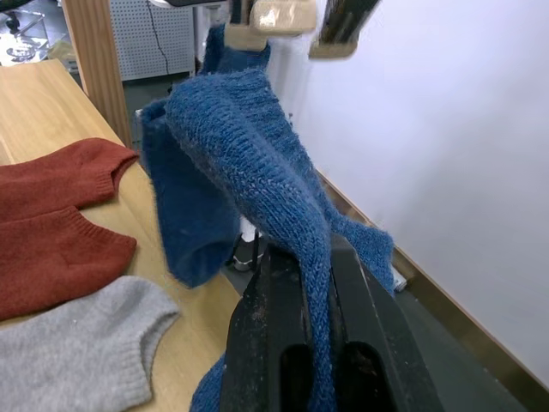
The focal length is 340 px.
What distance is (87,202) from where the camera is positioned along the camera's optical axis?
1.053ft

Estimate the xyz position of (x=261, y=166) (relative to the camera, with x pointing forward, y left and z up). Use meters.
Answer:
(0.078, 0.003, 0.009)

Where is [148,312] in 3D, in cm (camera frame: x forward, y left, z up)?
(25.1, 9.6, -8.1)

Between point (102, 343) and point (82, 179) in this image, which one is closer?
point (102, 343)

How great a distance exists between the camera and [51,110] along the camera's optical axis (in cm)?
43.1

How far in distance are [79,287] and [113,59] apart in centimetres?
32.0

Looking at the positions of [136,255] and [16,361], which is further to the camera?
[136,255]

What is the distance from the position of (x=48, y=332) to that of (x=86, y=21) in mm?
352

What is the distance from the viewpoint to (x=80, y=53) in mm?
396

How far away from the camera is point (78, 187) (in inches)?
12.89

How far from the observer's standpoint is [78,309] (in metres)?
0.25

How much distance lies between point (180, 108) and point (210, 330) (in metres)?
0.22

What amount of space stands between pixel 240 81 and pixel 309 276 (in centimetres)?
6.7

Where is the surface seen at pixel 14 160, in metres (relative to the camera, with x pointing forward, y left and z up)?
(0.358, 0.284, 0.047)

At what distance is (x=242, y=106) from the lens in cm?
9.9

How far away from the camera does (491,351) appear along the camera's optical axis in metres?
0.95

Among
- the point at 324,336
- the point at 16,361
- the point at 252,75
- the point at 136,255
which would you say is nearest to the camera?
the point at 324,336

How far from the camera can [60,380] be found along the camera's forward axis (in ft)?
0.70

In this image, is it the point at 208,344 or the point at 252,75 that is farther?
the point at 208,344

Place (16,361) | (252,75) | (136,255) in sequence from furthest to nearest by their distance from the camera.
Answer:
(136,255)
(16,361)
(252,75)

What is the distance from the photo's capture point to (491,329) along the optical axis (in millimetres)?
949

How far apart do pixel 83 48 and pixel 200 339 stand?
36.9cm
